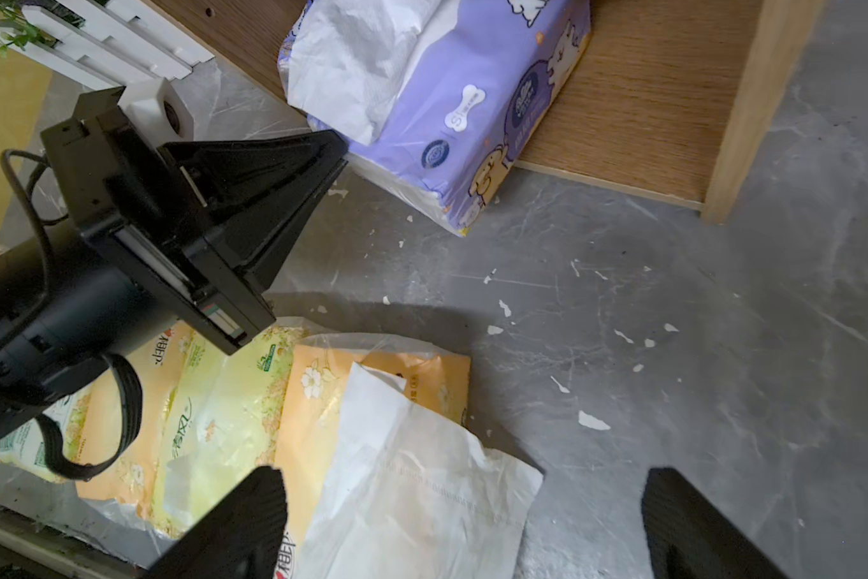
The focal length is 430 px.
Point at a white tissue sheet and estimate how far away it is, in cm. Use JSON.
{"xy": [412, 544], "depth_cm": 20.3}
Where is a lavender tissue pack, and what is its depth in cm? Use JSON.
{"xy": [428, 55], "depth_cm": 21.5}
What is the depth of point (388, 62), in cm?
21.8
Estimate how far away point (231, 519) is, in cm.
7.8
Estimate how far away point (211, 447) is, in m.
0.25
